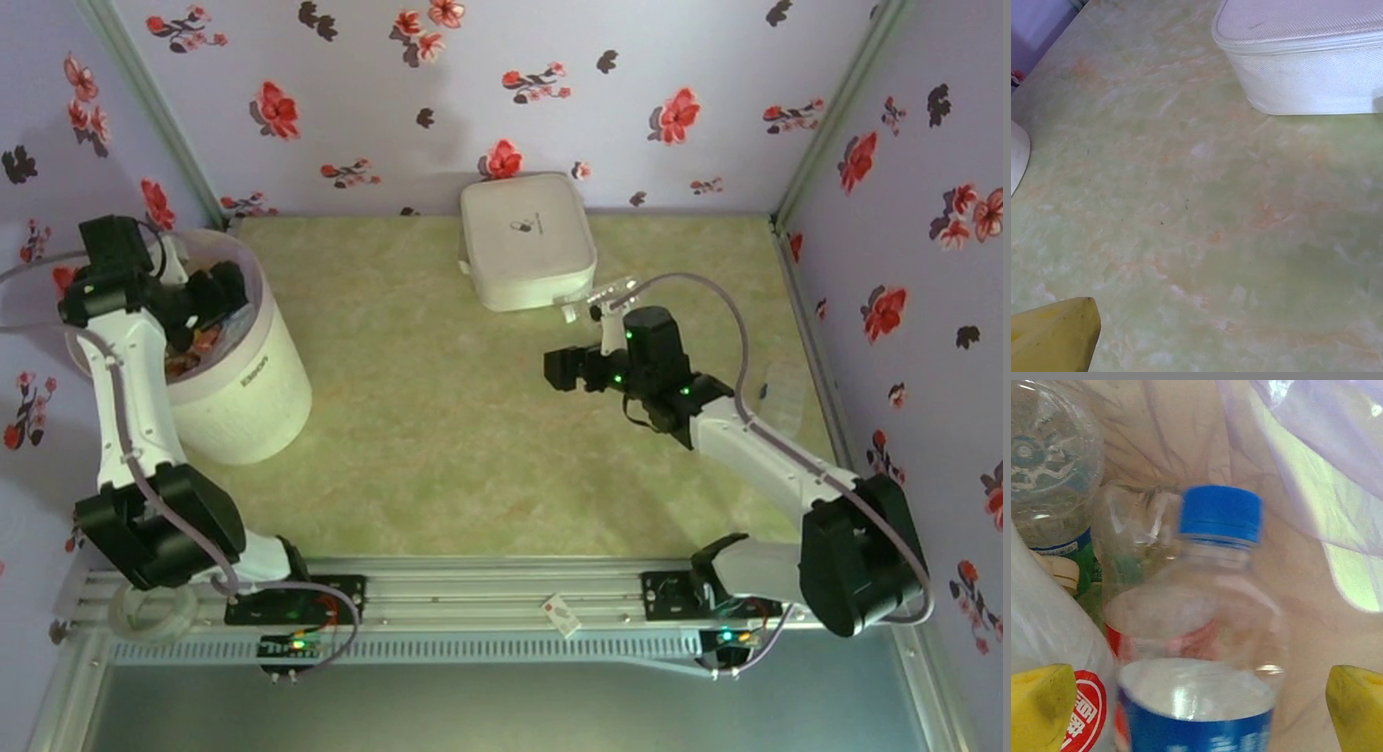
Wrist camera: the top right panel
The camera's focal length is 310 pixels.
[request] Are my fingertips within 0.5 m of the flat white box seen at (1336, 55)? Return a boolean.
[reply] True
